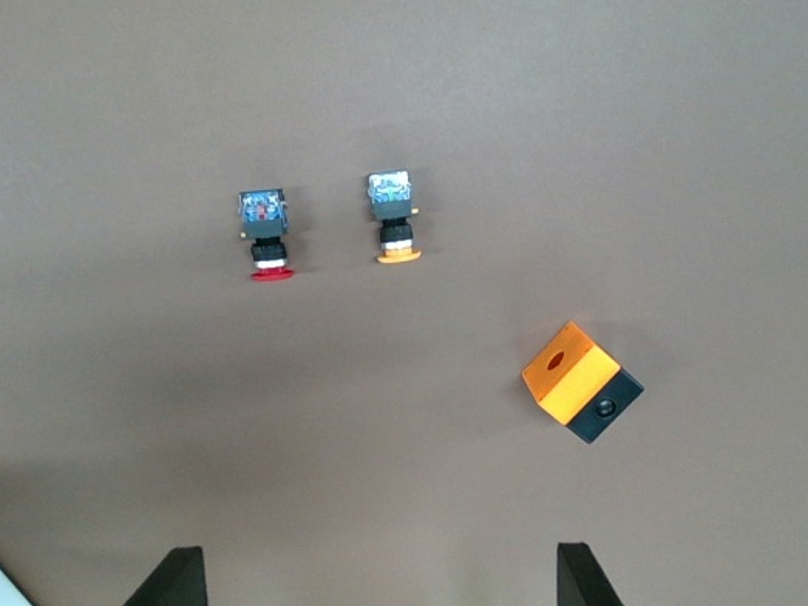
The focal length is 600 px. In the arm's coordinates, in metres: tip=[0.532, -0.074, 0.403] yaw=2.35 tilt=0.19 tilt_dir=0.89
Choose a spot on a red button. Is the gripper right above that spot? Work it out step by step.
Red button: at (264, 243)
Going straight down, the gripper lands at: (394, 272)
Gap right in the picture ≈ -0.112 m
Gap up in the picture ≈ 0.032 m
Picture right, in the arm's axes = (cos(yaw), sin(yaw)) = (cos(2.35), sin(2.35)) = (-0.703, 0.711)
Picture up, in the arm's axes = (-sin(yaw), cos(yaw)) = (-0.711, -0.703)
Move = gap right × picture right + gap up × picture up = -0.112 × (-0.703, 0.711) + 0.032 × (-0.711, -0.703) = (0.056, -0.102) m
New position = tip + move = (0.532, -0.074) + (0.056, -0.102) = (0.588, -0.176) m
Length of the move = √(0.056² + (-0.102)²) = 0.116 m
Lined up (within 0.02 m)? 0.116 ≥ 0.02, so no
